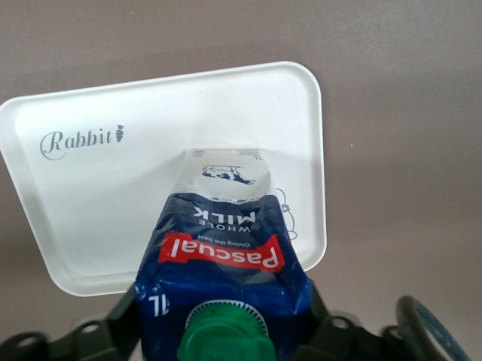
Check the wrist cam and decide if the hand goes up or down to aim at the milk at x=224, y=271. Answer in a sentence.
For pointing at the milk at x=224, y=271, the required shift in the wrist image is up.
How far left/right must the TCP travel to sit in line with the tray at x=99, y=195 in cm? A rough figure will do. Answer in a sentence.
Relative to the jaws, the side-to-side position of the tray at x=99, y=195 is 13 centimetres left.
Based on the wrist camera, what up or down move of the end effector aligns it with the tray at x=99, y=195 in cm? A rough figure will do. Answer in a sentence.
In the gripper's frame, the tray at x=99, y=195 sits relative to its pointing line, up or down, at 3 centimetres up.
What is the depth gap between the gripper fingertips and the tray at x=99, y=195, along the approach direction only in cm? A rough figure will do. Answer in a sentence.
The approach depth from the fingertips to the tray at x=99, y=195 is about 14 centimetres.
